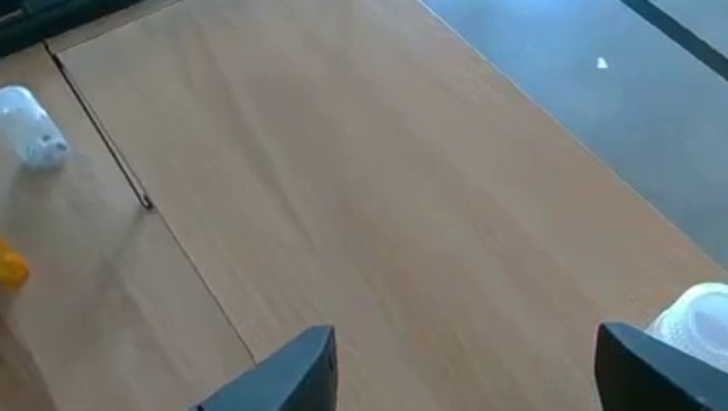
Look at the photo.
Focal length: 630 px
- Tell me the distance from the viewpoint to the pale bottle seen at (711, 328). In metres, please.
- I'd say 0.205 m.
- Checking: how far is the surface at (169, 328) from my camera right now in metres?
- It's roughly 0.431 m from the lens.
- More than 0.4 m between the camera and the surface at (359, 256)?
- no
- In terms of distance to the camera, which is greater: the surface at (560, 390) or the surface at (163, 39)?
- The surface at (163, 39) is further away.
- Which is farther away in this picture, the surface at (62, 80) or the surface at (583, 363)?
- The surface at (62, 80), I'd say.
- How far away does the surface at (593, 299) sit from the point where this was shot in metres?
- Roughly 0.271 m.
